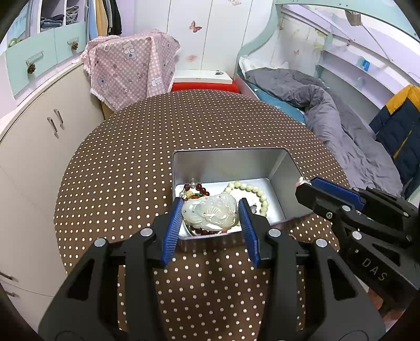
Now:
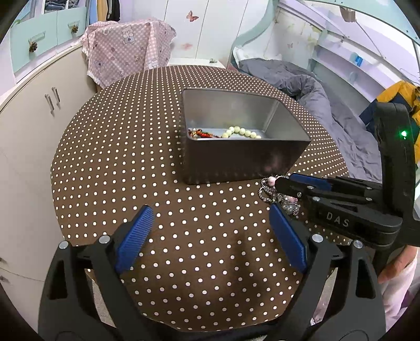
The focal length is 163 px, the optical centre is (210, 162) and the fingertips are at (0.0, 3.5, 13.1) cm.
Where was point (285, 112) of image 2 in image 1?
[291, 165]
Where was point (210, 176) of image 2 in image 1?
[205, 248]
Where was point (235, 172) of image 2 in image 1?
[234, 240]
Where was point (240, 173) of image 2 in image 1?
[239, 240]
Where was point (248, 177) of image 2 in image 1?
[246, 243]
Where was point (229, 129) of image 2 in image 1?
[228, 187]
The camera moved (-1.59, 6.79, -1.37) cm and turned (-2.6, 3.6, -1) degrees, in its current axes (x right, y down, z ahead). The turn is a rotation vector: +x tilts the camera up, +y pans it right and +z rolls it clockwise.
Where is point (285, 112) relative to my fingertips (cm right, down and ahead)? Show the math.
In image 1: (291, 165)
Lens distortion: too large to triangulate
Depth ≈ 20.3 cm
Right of the camera ≈ 10.4 cm
Down from the camera ≈ -7.0 cm
Offset = (right, down, depth) − fingertips = (10.4, -7.0, 20.3) − (0.0, 3.5, 13.1) = (10.4, -10.5, 7.2) cm
Is that point where the fingertips would close? no
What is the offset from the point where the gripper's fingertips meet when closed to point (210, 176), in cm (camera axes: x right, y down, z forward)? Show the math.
In image 1: (205, 248)
Lens distortion: too large to triangulate
Depth ≈ 17.0 cm
Right of the camera = (x − centre x) × depth / focal length = (210 − 210) × 17.0 / 163 = 0.0 cm
Down from the camera = (y − centre y) × depth / focal length = (176 − 162) × 17.0 / 163 = 1.5 cm
Offset = (right, down, depth) − fingertips = (0.0, 1.5, 17.0) − (0.0, 3.5, 13.1) = (0.0, -2.0, 3.9) cm
Is that point where the fingertips would close? no
